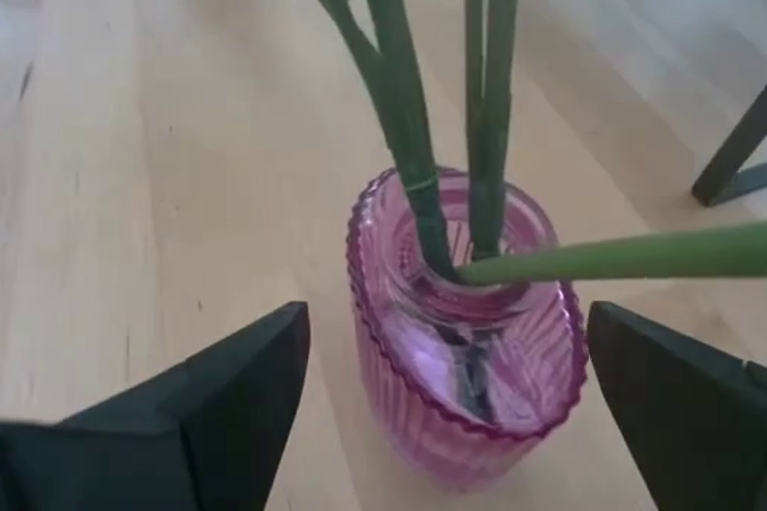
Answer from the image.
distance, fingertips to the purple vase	1.4 cm
